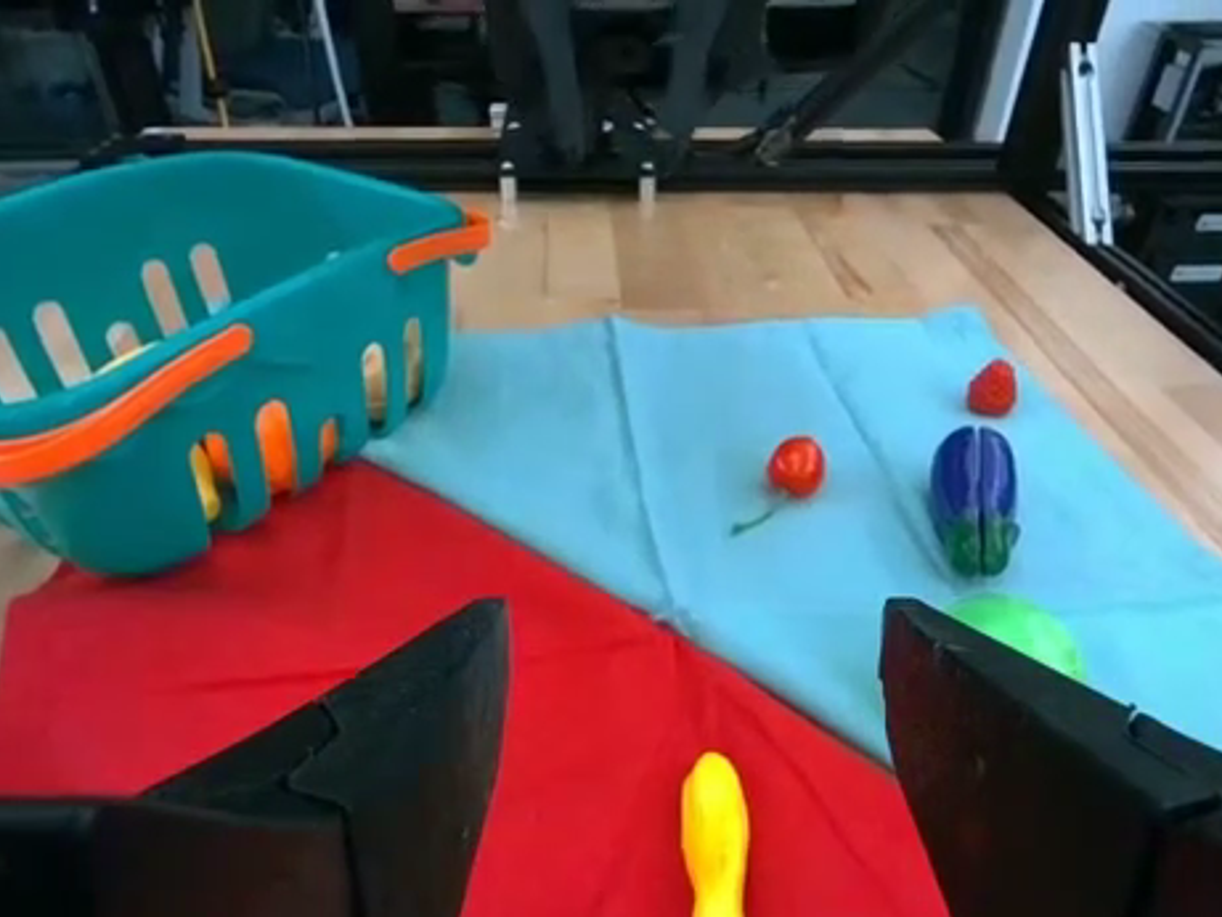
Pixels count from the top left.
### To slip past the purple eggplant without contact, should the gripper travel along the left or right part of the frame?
left

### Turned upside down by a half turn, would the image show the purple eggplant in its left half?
yes

